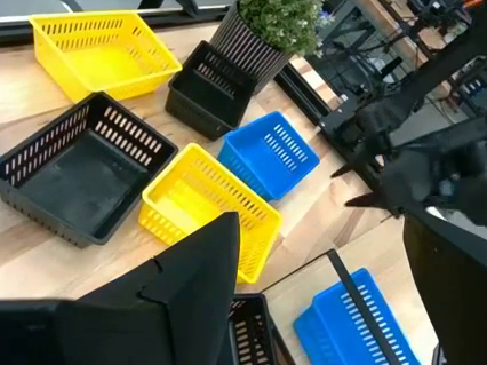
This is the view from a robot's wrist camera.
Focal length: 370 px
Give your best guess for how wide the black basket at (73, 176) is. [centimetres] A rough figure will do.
approximately 12 centimetres
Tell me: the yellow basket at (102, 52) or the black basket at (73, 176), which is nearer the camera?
the black basket
